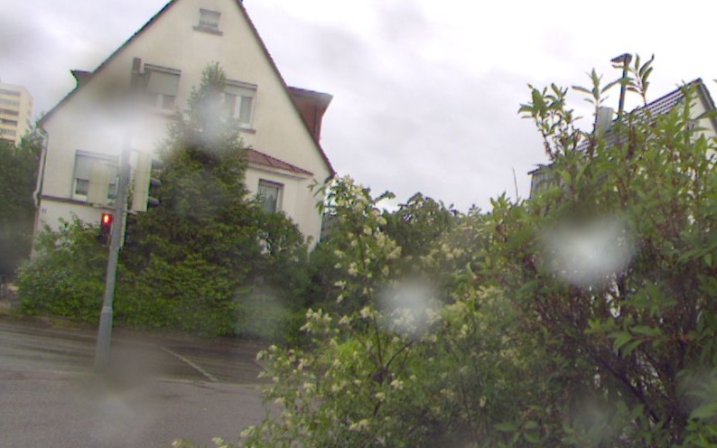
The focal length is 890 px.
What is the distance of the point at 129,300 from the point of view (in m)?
24.9

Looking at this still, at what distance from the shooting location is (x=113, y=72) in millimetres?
28493

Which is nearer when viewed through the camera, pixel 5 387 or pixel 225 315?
pixel 5 387

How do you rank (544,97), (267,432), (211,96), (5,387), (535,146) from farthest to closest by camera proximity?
1. (211,96)
2. (5,387)
3. (267,432)
4. (535,146)
5. (544,97)

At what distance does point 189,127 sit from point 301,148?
13.2ft

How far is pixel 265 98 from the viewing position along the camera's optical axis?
29105 millimetres

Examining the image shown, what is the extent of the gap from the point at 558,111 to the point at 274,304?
23.9 meters

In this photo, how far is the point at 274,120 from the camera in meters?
29.1

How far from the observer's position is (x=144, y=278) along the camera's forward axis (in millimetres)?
25177

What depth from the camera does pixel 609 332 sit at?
7.60 ft

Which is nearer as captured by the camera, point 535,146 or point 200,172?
point 535,146

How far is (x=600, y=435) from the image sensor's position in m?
2.61

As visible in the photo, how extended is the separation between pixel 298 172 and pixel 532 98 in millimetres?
26557

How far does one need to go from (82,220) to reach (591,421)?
27.0 m

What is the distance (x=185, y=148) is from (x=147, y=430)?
1849 centimetres

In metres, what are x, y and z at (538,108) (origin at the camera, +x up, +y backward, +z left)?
(0.31, -2.51, -0.51)

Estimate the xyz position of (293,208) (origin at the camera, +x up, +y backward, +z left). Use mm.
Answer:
(432, -28930, 1970)

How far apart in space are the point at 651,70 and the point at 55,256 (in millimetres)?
24607

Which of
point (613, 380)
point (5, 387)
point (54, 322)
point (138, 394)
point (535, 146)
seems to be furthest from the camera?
point (54, 322)

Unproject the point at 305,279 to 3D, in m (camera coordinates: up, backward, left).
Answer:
(-1.57, -26.17, 1.45)

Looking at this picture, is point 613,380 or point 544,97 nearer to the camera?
point 613,380

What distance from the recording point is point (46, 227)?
2599 centimetres

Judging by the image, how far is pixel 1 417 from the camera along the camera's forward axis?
316 inches
